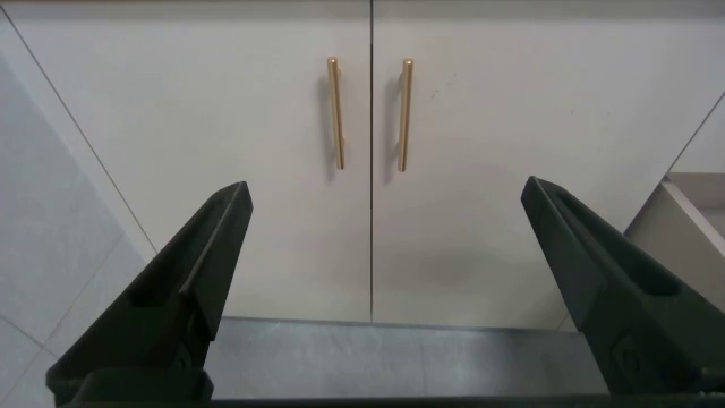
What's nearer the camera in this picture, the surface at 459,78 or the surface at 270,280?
The closer one is the surface at 459,78.
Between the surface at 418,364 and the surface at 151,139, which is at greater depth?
The surface at 418,364 is more distant.
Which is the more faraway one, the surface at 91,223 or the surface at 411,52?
The more distant is the surface at 91,223.
